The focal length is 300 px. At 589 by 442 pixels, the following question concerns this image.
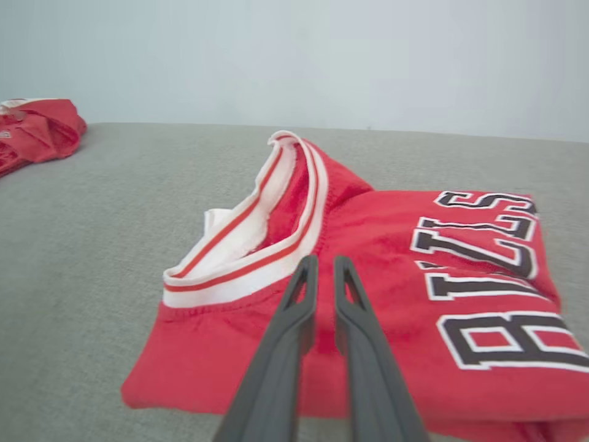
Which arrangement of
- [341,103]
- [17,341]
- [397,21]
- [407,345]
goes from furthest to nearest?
1. [341,103]
2. [397,21]
3. [17,341]
4. [407,345]

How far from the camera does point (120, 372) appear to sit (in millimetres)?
183

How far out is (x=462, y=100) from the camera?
1.775 ft

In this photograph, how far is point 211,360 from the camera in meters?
0.137

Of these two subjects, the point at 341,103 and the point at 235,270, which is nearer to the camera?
the point at 235,270

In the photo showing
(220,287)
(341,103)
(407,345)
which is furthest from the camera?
(341,103)

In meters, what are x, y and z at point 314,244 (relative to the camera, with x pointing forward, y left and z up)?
(0.168, -0.011, -0.013)

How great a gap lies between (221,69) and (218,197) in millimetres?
497

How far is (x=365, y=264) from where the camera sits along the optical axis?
14.9 cm

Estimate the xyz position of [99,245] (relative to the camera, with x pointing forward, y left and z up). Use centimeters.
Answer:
(26.7, 16.1, -2.0)

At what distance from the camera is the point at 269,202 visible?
0.196 metres

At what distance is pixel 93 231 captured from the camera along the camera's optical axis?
28.4 centimetres

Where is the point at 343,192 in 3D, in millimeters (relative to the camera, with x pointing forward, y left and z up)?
(199, -33, 19)

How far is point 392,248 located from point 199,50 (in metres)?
0.677

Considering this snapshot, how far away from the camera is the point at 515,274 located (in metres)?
0.127

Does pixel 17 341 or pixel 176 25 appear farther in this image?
pixel 176 25

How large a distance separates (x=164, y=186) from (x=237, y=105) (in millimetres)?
460

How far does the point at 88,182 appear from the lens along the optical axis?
0.355m

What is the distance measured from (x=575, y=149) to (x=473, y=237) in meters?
0.271

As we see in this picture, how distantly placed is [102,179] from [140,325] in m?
0.221

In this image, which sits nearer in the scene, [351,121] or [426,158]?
[426,158]

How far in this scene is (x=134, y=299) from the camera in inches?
8.53

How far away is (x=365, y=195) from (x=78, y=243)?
0.245 meters
